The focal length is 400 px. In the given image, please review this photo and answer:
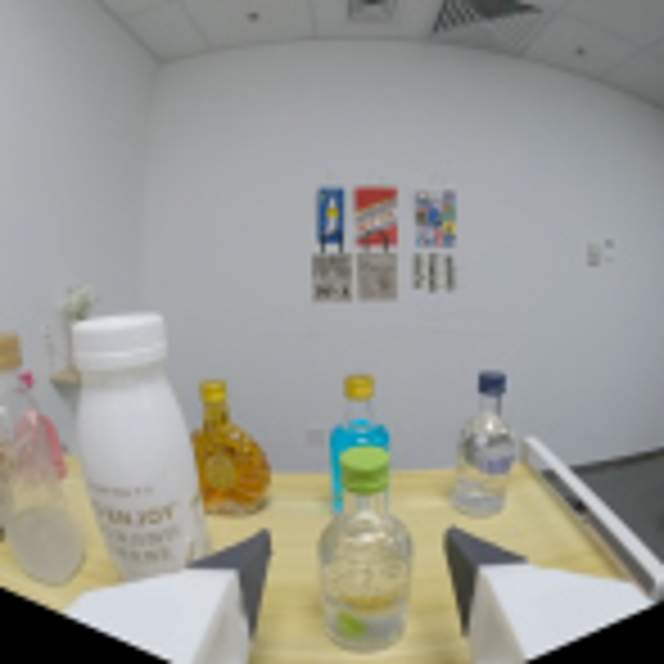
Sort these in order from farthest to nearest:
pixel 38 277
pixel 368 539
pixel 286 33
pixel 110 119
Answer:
pixel 286 33 → pixel 110 119 → pixel 38 277 → pixel 368 539

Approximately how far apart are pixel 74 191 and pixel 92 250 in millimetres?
286

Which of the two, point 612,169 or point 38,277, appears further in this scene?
point 612,169

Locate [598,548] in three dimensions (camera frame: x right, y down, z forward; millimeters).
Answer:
(169, 137, 179)

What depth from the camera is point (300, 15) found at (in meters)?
1.493

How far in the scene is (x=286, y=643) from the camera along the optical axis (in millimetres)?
139

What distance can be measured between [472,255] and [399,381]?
74.6 cm

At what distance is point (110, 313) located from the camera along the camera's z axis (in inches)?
63.87

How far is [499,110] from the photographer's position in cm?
176.9

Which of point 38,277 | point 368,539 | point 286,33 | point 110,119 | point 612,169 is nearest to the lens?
point 368,539

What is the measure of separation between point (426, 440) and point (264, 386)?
911 millimetres

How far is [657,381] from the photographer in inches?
76.58

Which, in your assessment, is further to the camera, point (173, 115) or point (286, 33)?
point (173, 115)

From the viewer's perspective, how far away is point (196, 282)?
193.4 centimetres

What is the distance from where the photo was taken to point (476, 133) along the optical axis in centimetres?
179.5

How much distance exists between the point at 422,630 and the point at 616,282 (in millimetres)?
2412

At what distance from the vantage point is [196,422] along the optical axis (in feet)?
6.681

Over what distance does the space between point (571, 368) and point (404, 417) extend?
3.331ft

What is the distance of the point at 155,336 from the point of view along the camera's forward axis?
0.138 metres

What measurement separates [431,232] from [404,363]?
675 millimetres

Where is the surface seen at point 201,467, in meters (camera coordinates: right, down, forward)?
(-0.090, 0.091, 0.247)

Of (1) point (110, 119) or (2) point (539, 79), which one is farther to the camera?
(2) point (539, 79)

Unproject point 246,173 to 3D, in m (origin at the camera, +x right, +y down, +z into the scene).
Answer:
(-0.438, -0.802, 1.857)
